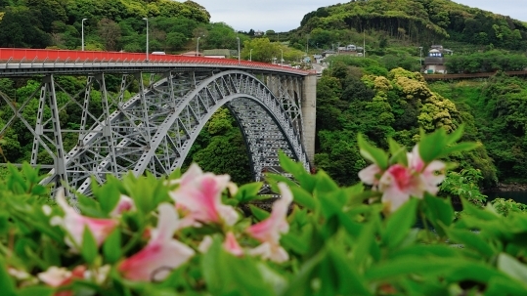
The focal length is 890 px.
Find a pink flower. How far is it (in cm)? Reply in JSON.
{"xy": [405, 179], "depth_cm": 54.9}
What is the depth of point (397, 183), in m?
0.549
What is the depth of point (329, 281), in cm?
51.3
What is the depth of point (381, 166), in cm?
55.3
